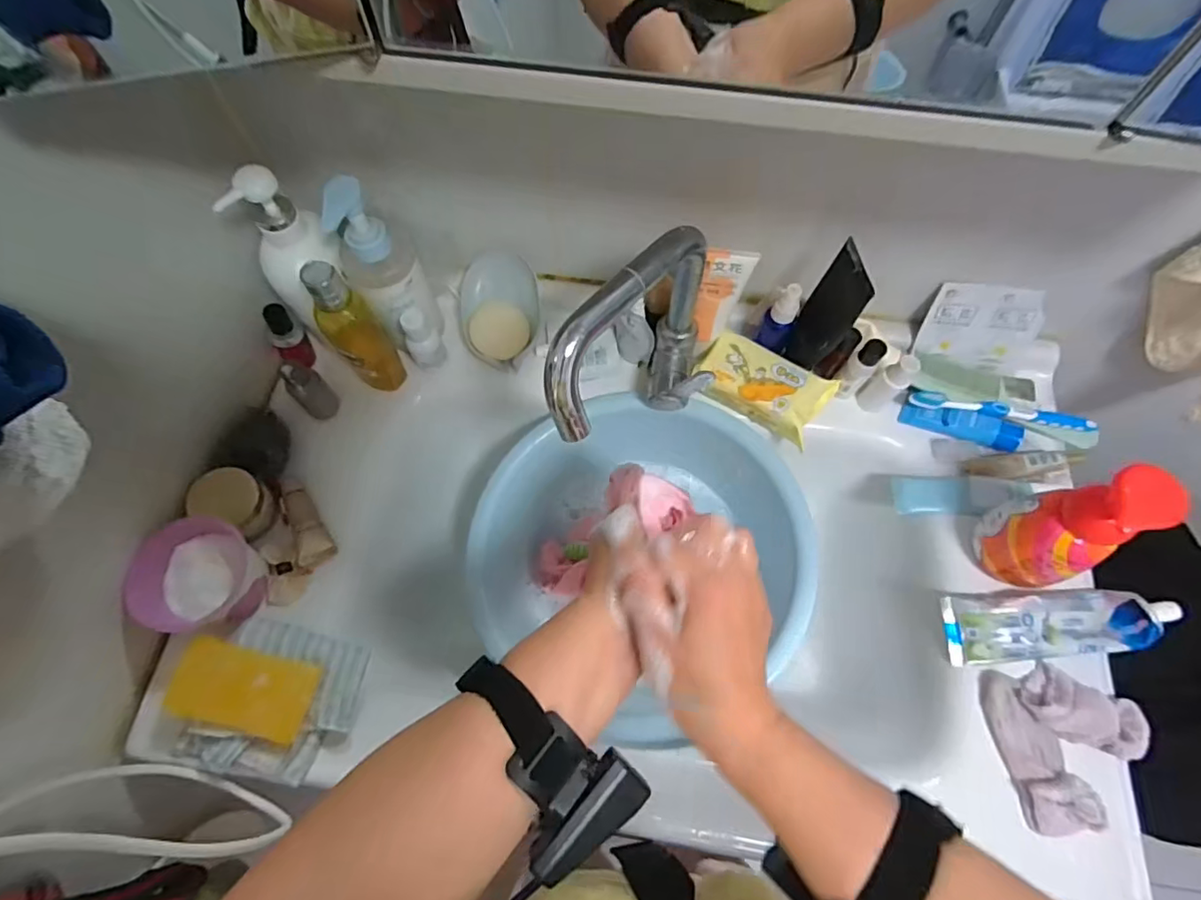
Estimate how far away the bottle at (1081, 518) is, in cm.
44.9
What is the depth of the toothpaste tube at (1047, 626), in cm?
49.0
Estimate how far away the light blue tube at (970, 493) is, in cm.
54.5
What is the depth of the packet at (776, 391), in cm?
56.5
